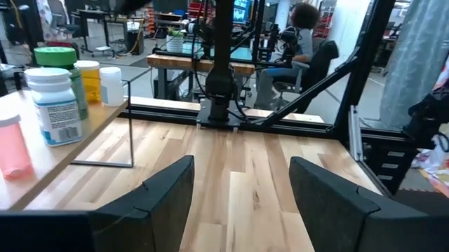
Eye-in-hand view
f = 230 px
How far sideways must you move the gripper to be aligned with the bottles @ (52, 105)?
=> left 8.0 in
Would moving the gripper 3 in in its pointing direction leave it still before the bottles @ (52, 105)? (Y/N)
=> Y
